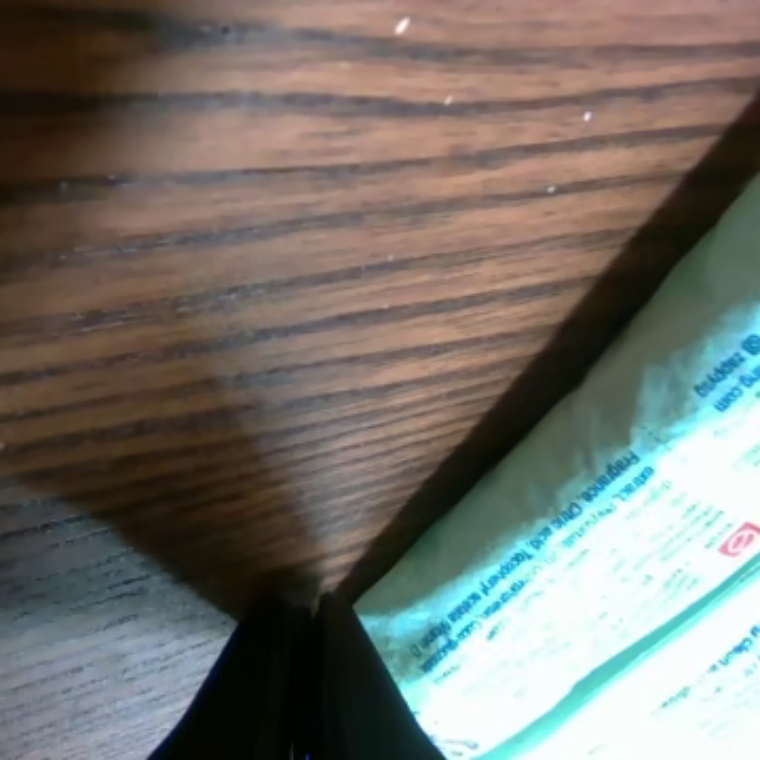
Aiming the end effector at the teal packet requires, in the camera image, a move up.
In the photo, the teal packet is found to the right of the gripper.
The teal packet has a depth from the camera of 9 centimeters.
